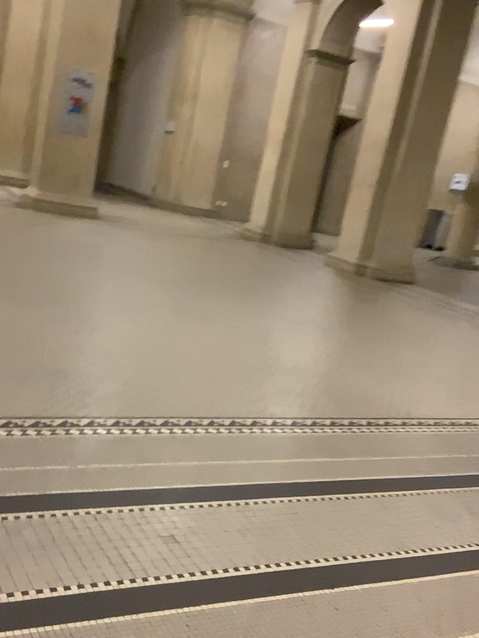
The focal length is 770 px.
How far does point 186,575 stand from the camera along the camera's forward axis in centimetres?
230

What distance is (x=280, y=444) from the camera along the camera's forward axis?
11.6 ft

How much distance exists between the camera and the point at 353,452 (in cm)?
365

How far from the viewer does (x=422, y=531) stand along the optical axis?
9.67 ft

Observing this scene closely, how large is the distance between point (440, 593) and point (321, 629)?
532mm

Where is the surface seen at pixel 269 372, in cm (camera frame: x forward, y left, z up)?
(469, -19, -33)

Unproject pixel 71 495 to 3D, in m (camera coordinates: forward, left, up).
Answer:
(2.63, 0.58, -0.61)

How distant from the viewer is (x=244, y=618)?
7.01ft

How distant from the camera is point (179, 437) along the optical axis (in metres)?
3.38

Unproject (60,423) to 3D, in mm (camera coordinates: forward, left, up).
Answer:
(3259, 768, -448)

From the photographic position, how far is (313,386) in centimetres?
456

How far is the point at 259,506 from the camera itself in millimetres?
2883

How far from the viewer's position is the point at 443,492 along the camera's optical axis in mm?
3420

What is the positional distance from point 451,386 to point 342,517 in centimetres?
232
